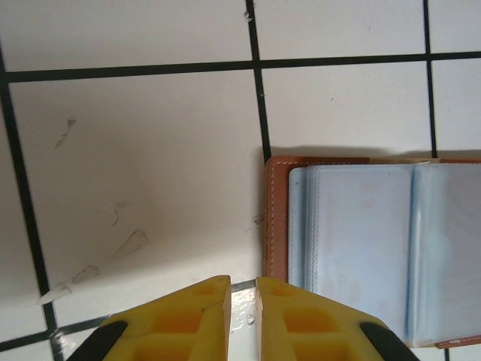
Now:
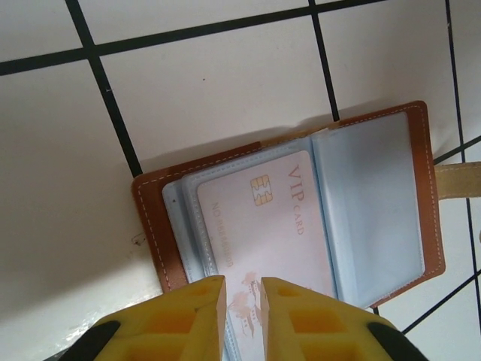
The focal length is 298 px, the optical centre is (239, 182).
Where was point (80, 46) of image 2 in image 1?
[250, 59]
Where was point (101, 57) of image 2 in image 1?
[262, 69]
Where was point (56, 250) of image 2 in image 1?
[198, 208]
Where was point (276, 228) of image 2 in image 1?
[373, 234]
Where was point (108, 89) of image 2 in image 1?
[262, 94]
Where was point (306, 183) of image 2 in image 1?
[403, 202]
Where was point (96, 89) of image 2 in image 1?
[254, 92]
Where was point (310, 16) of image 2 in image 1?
[425, 62]
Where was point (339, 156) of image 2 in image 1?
[436, 184]
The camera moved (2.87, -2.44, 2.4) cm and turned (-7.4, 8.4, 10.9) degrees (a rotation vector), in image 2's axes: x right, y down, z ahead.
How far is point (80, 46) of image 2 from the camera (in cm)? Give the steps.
Same point in image 1: (250, 59)
Lens distortion: small
Corrected for the turn = (250, 59) rotated by (7.4, -8.4, -10.9) degrees = (176, 14)
Shift in x = 176 − 80 = 96 px
Pixels from centre = 176 − 239 = -63 px
Depth = (focal length × move right − pixels from centre × move ahead) / shift = (298 × 2.87 − (-63) × 2.4) / 96 = (855.26 − (-151.2)) / 96 = 1006.46 / 96 = 10.5 cm
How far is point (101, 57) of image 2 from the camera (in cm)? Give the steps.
Same point in image 1: (262, 69)
Lens distortion: small
Corrected for the turn = (262, 69) rotated by (7.4, -8.4, -10.9) degrees = (191, 24)
Shift in x = 191 − 101 = 90 px
Pixels from centre = 191 − 239 = -48 px
Depth = (focal length × move right − pixels from centre × move ahead) / shift = (298 × 2.87 − (-48) × 2.4) / 90 = (855.26 − (-115.2)) / 90 = 970.46 / 90 = 10.8 cm
